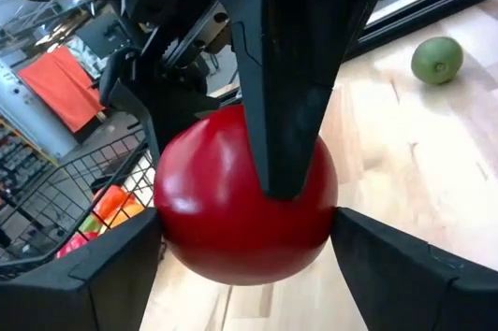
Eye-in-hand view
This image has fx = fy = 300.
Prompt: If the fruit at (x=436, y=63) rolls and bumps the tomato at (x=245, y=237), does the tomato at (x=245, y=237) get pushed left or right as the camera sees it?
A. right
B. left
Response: B

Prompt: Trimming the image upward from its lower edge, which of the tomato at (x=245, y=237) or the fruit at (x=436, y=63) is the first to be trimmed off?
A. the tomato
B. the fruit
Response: A

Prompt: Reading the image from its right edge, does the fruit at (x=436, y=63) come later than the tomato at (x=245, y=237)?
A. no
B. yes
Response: A

